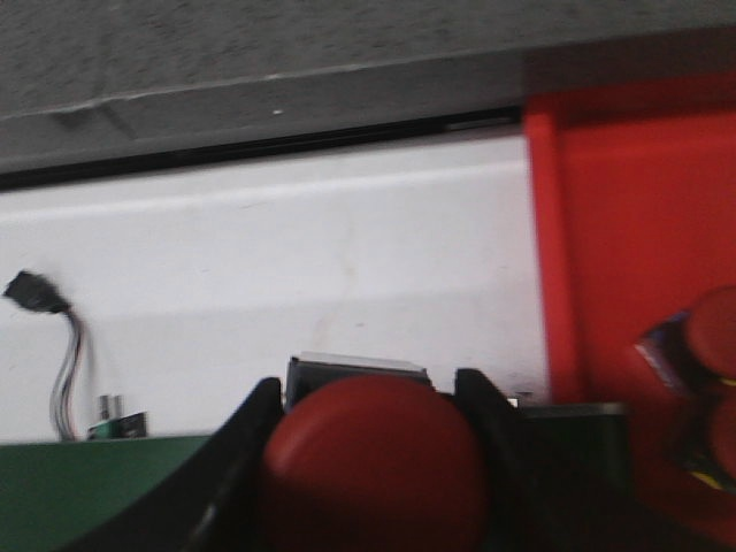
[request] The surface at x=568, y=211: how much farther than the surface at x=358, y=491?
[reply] Approx. 24.4 centimeters.
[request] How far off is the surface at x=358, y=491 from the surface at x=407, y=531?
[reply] Approx. 0.9 centimeters.
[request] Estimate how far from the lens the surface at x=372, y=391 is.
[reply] Approx. 8.6 centimeters.
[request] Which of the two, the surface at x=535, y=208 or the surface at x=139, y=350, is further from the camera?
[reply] The surface at x=139, y=350.
